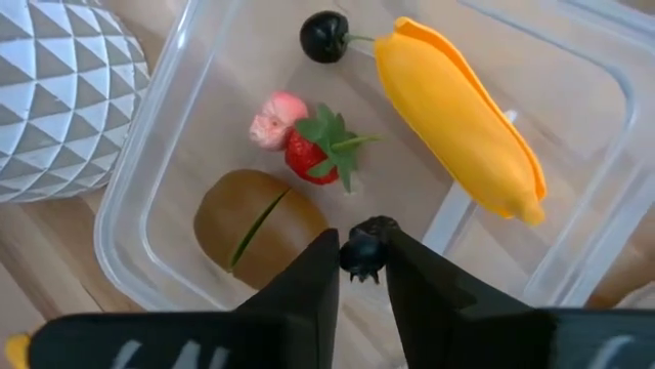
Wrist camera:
Operator: Tell me the distance from the camera to the spot at pixel column 569, row 17.
A. 11 centimetres
B. 16 centimetres
Robot: B
Operator: Give the depth of the stem @ column 352, row 37 relative to the camera.
A. 34 centimetres
B. 24 centimetres
C. 11 centimetres
D. 16 centimetres
Robot: D
Operator: Please tell me the depth of the spot at pixel column 550, row 38 as seen from the camera.
A. 16 centimetres
B. 7 centimetres
C. 11 centimetres
Robot: A
Operator: What's the distance between the tiny dark round berry @ column 360, row 254 and the stem @ column 352, row 37?
A. 7 centimetres
B. 11 centimetres
Robot: B
Operator: I'd like the distance from the camera to the brown kiwi-like ball @ column 254, row 214.
A. 15 centimetres
B. 4 centimetres
C. 7 centimetres
D. 30 centimetres
Robot: A
Operator: Let me know how far beyond the tiny dark round berry @ column 360, row 254 the spot at pixel column 45, row 155 sits along the viewing direction.
A. 4 centimetres
B. 8 centimetres
C. 5 centimetres
Robot: C
Operator: Which is the more faraway one, the spot at pixel column 509, row 298 or the spot at pixel column 636, row 157?
A. the spot at pixel column 509, row 298
B. the spot at pixel column 636, row 157
Robot: B
Operator: So how far away from us is the spot at pixel column 189, row 265 in this picture?
A. 39 centimetres
B. 21 centimetres
C. 6 centimetres
D. 11 centimetres
Robot: B
